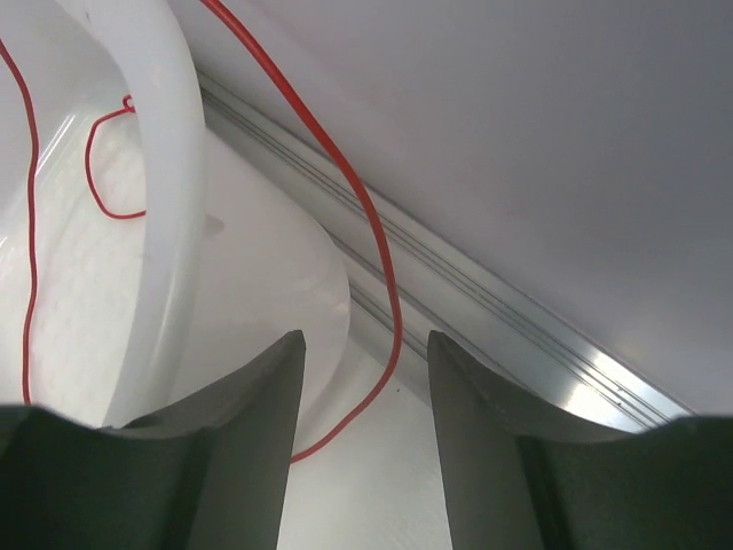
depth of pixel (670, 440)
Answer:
approximately 33 mm
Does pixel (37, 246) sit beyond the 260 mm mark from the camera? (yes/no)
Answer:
yes
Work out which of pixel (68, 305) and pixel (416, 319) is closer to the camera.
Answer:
pixel (416, 319)
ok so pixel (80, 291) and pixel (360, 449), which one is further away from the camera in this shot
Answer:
pixel (80, 291)
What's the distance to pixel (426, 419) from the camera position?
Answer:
approximately 206 mm
